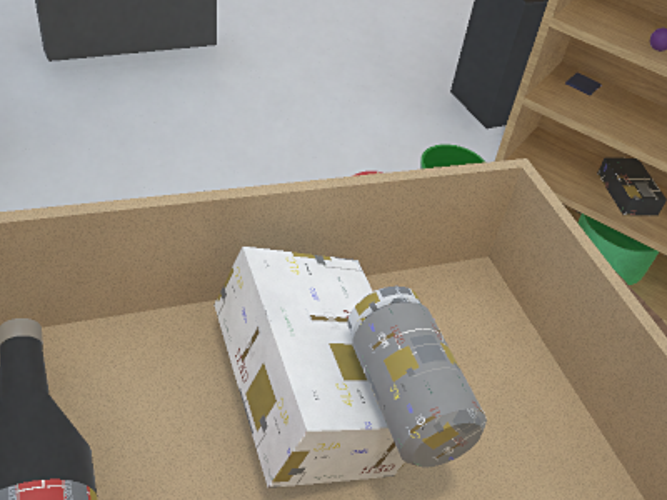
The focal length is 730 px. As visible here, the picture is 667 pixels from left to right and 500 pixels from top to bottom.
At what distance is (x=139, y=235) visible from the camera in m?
0.585

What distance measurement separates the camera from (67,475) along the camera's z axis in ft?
1.503

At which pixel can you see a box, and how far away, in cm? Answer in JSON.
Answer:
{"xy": [304, 367], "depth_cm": 50.5}

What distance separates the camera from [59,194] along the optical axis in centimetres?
168.3

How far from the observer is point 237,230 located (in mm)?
613

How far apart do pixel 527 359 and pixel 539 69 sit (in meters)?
1.011

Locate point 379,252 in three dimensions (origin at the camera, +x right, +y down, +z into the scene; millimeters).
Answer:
(44, 2, 689)

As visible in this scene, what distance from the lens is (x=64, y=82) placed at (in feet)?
6.547

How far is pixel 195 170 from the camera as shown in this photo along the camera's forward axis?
5.909ft

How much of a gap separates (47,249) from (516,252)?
1.349 ft

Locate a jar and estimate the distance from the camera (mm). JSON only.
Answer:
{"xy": [414, 377], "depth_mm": 464}

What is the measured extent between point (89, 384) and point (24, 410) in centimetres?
9.8

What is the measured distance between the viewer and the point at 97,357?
1.986ft

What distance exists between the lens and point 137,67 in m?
2.093

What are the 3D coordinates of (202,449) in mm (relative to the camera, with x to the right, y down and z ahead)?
(-98, 150, 555)
